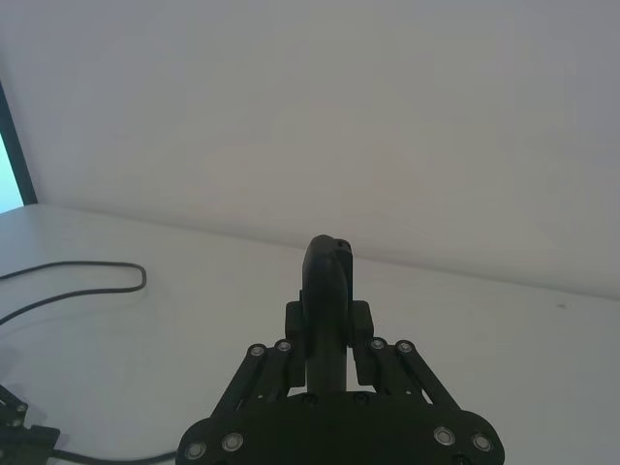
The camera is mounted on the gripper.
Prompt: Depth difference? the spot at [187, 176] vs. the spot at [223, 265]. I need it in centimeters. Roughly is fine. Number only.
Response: 9

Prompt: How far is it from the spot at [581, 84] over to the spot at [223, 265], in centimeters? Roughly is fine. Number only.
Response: 46

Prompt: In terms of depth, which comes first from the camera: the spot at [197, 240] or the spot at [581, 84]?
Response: spot at [581, 84]

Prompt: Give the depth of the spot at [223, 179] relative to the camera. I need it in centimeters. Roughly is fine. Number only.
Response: 57

